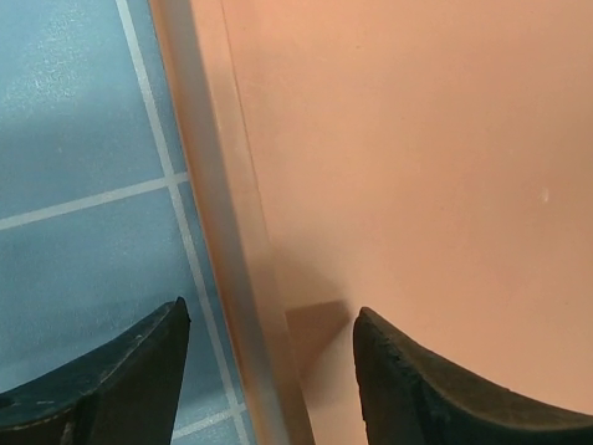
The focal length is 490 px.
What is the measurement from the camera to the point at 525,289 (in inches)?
7.31

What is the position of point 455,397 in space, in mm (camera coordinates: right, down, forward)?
(26, 29, 79)

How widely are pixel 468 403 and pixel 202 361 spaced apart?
0.103m

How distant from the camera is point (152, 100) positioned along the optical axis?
14.5cm

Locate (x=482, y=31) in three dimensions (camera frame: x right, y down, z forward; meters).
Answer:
(0.062, -0.064, 0.170)

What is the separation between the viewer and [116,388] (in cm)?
8.4

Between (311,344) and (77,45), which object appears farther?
(311,344)

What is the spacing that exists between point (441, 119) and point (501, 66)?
2.9cm

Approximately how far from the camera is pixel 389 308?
171 mm

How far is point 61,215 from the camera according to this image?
139mm

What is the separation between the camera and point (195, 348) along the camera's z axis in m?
0.157

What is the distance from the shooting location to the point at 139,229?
5.81 inches

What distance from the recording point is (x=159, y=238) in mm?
150

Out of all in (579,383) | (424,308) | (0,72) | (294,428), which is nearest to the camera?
(0,72)

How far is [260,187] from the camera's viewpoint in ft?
0.498

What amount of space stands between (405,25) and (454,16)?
1.8 cm

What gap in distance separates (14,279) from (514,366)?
0.179m

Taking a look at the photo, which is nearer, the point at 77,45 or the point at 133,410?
the point at 133,410

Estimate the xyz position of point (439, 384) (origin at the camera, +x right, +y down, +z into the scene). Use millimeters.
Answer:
(25, 28, 85)

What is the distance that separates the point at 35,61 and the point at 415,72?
0.378 feet

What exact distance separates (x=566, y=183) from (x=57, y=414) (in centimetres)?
18.5

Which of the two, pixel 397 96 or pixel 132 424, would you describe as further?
pixel 397 96

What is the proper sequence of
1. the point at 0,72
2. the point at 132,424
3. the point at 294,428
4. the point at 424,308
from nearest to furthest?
the point at 132,424 < the point at 0,72 < the point at 294,428 < the point at 424,308
